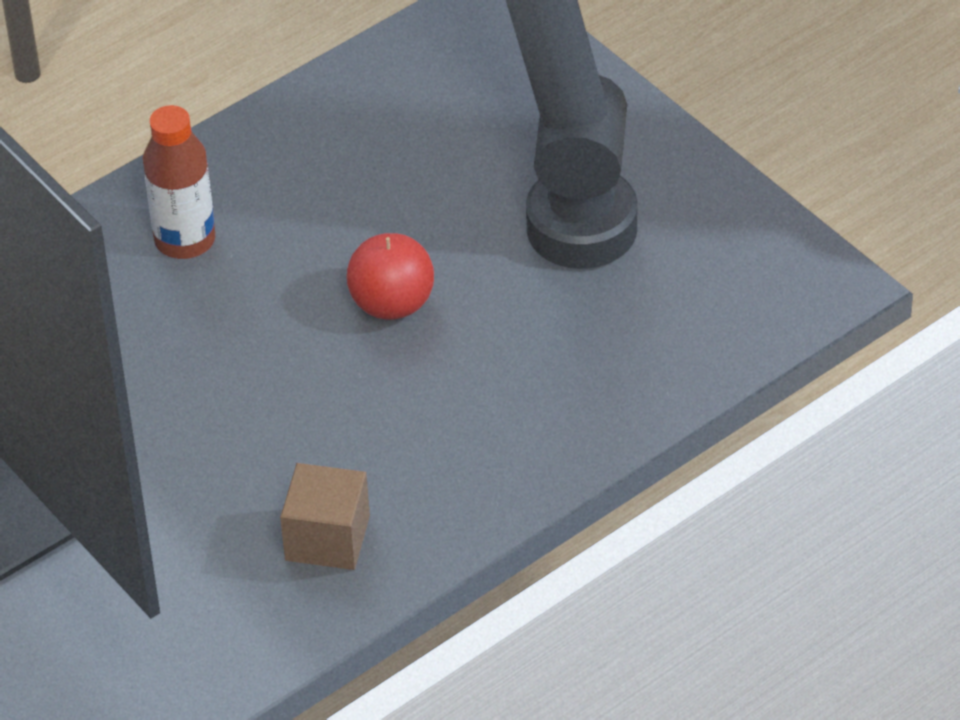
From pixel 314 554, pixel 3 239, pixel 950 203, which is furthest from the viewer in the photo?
pixel 950 203

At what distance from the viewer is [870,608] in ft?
8.106

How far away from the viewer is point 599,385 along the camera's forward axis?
2663 millimetres

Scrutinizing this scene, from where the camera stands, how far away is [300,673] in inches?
98.13

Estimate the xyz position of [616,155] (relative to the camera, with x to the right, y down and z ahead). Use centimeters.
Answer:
(10.0, -15.0, 265.6)

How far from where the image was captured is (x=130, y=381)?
105.47 inches

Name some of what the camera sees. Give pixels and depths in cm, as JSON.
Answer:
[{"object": "cube", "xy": [325, 516], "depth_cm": 252.0}]

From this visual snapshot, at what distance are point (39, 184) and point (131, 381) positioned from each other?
0.564m

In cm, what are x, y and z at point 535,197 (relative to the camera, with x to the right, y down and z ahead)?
(4.2, -12.3, 274.6)

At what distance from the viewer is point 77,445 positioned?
2312 mm

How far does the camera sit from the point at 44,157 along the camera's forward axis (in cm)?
371.1

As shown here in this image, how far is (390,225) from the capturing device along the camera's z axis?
278.0 centimetres

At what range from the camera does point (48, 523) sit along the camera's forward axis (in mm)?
2576

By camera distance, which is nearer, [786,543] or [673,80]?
[786,543]

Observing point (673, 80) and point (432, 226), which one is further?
point (673, 80)

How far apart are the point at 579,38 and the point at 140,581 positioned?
1.780 feet

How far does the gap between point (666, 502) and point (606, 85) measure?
0.535 meters

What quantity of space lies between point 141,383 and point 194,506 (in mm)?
128
